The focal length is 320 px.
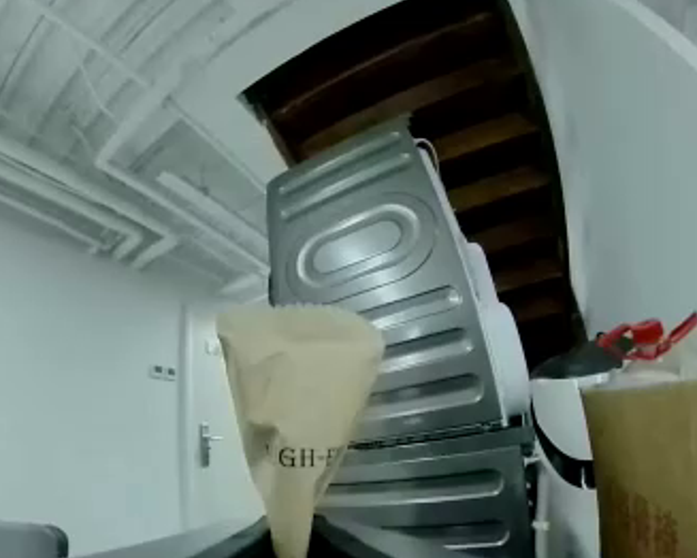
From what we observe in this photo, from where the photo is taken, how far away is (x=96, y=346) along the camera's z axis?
4.987 ft

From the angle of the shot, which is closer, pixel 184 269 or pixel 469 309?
pixel 469 309

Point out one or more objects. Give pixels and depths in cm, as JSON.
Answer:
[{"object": "wrapper", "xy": [297, 420], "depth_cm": 7.7}]

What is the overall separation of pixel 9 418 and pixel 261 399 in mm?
1871

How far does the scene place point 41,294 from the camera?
1322mm

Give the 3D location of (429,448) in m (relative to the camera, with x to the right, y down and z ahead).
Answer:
(0.161, 0.308, 0.544)

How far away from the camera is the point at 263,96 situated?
5.138 feet

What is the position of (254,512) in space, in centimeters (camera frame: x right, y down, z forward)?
(-71.3, 184.4, 204.5)

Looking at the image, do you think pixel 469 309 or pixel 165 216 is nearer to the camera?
pixel 469 309

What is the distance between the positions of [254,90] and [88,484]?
2.240 m

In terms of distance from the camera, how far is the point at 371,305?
0.711 m

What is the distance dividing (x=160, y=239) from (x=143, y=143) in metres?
0.631

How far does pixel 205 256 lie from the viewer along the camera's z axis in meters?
2.438

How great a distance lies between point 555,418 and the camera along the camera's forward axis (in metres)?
1.032

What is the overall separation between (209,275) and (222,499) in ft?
5.988

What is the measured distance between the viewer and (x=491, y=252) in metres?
1.834

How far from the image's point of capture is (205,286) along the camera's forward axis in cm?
256.5
